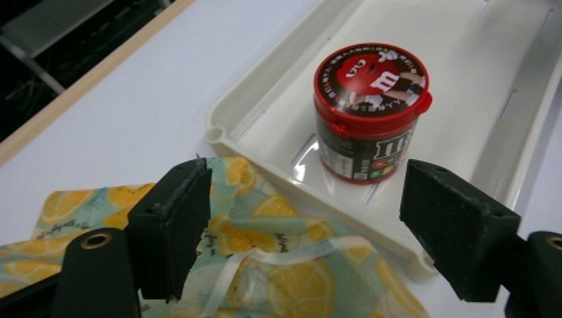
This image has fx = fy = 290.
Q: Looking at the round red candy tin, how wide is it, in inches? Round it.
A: The estimated width of the round red candy tin is 2 in.
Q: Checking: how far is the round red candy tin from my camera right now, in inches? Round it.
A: The round red candy tin sits 6 in from the camera.
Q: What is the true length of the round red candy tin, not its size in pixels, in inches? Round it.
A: Physically, the round red candy tin is about 4 in in length.
